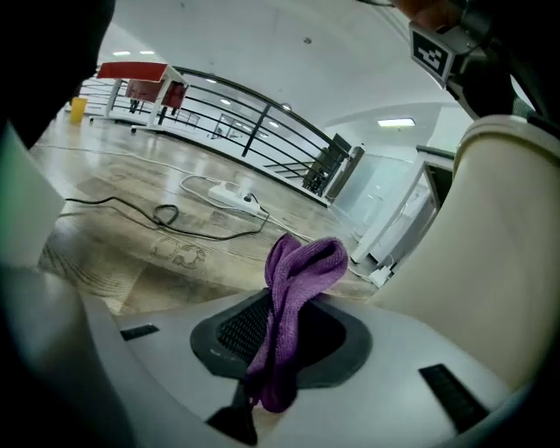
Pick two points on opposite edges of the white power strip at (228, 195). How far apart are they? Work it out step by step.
True span ≈ 22.6 cm
Opposite edges: (211, 188), (260, 208)
Apparent span = √((260 − 211)² + (208 − 188)²) = 53 px
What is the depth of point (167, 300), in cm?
14.9
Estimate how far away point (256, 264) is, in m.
0.324
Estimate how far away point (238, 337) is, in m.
0.066
